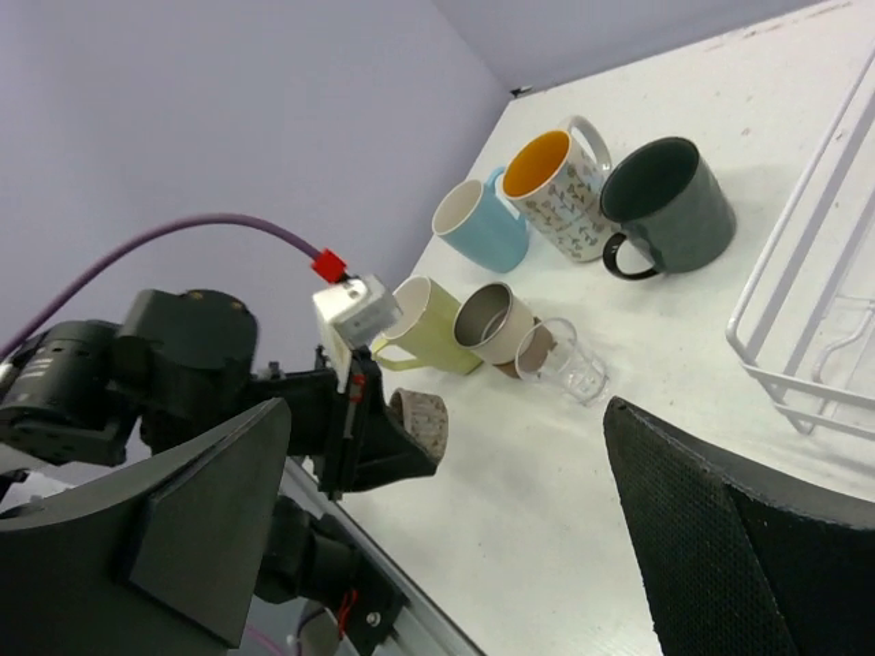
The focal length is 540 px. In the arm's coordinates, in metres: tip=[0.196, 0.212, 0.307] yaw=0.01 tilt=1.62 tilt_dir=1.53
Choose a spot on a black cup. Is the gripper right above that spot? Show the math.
Black cup: pixel (673, 212)
Where the gripper would land: (802, 623)
Error right in the picture ≈ 0.047 m (measured parallel to the ground, though from here the point appears left of the landing spot)
Error up in the picture ≈ 0.275 m
Picture right, in the arm's axes = (cos(yaw), sin(yaw)) = (cos(0.01), sin(0.01)) = (1.000, 0.010)
Picture up, in the arm's axes = (-sin(yaw), cos(yaw)) = (-0.010, 1.000)
Move = error right * picture right + error up * picture up = 0.047 * (1.000, 0.010) + 0.275 * (-0.010, 1.000) = (0.044, 0.275) m
Target = tip + move = (0.196, 0.212) + (0.044, 0.275) = (0.240, 0.487) m
Distance to move = sqrt(0.044^2 + 0.275^2) = 0.278 m
Lined up (within 0.02 m)? 0.278 >= 0.02, so no
